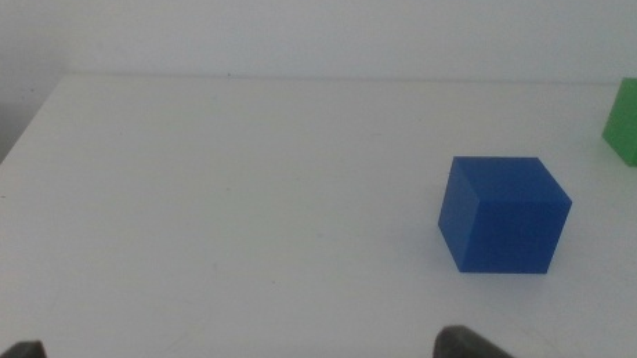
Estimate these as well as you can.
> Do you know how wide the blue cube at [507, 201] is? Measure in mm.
approximately 72 millimeters
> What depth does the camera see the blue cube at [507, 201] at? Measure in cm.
approximately 33.3 centimeters
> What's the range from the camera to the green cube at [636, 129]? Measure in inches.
approximately 18.3 inches
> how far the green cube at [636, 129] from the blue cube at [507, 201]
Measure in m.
approximately 0.209 meters
